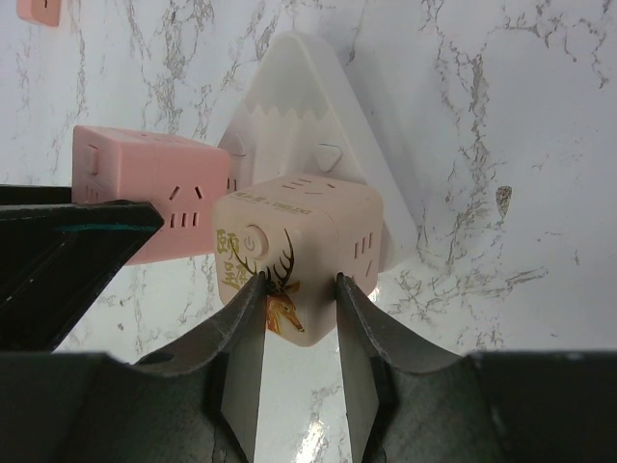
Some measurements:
(1) If I put my fingers on the right side of the pink socket block seen at x=174, y=173, from the camera's view, are they between the pink socket block seen at x=174, y=173 and the deer-printed block seen at x=301, y=229?
A) yes
B) no
Solution: A)
(2) Cutting the photo along a vertical line between the deer-printed block seen at x=301, y=229 and the pink socket block seen at x=174, y=173, which half, right or left, would the deer-printed block seen at x=301, y=229 end up in?
A) left
B) right
Solution: B)
